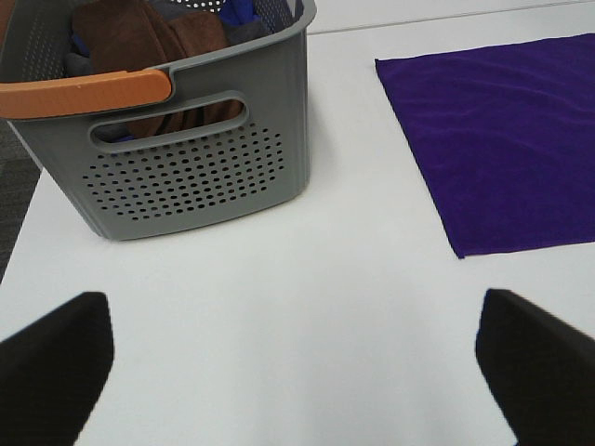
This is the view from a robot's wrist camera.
The grey basket at (194,177) appears at a camera distance of 41 centimeters.
Point (137,177) appears at a camera distance of 39 centimeters.
Point (19,98) appears at a camera distance of 30 centimeters.
Point (309,305) appears at a camera distance of 40 centimeters.
Point (374,332) appears at a camera distance of 38 centimeters.
Point (56,18) appears at a camera distance of 53 centimeters.
Seen from the camera, point (418,171) lies at a depth of 49 centimeters.
